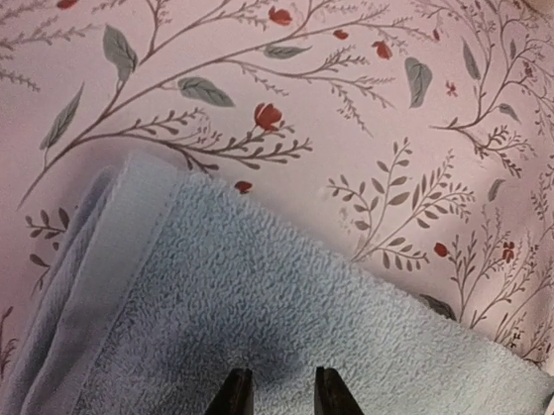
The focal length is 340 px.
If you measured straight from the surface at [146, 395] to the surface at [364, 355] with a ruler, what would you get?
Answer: 7.7 cm
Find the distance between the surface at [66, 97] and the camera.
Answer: 10.6 cm
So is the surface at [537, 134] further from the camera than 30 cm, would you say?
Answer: Nope
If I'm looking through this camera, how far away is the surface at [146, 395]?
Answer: 9.0 cm
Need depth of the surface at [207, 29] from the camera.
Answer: 12.7 cm
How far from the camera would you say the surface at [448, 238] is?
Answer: 15.2 cm
